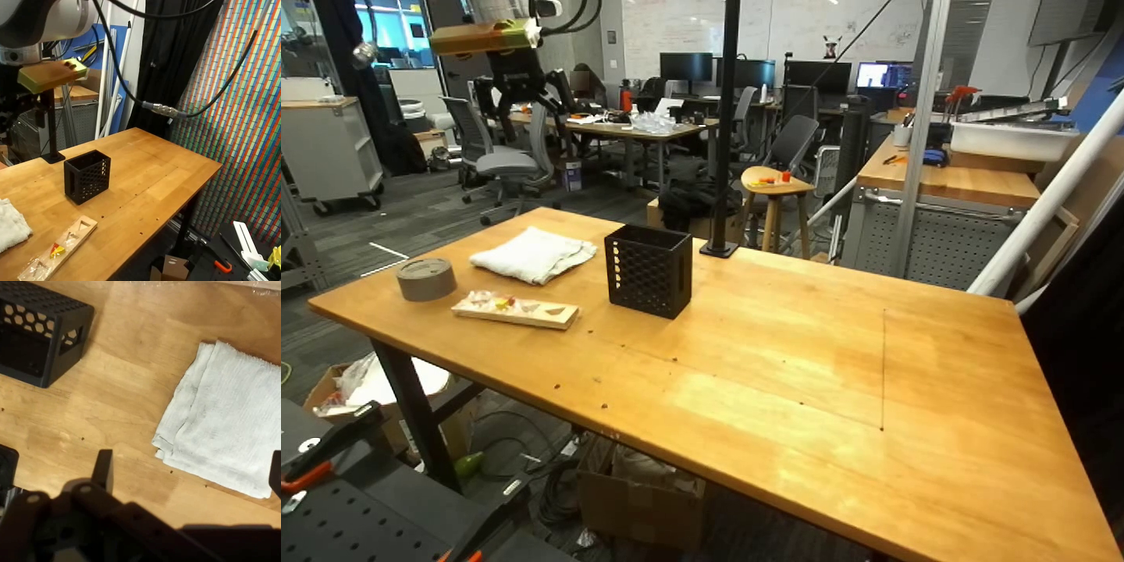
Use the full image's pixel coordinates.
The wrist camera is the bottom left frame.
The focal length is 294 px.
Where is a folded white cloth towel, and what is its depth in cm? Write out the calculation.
Position in the image: (249, 414)
Opposite edges: (215, 482), (268, 362)
Apparent span = √((268 − 215)² + (482 − 362)²) = 131 px
Actual span ≈ 20.7 cm
Distance = focal length × actual span ÷ apparent span = 294 × 20.7 ÷ 131 = 46.5 cm
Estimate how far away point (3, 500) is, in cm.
154.7
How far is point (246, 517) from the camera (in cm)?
53.1
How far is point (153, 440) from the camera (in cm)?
47.1
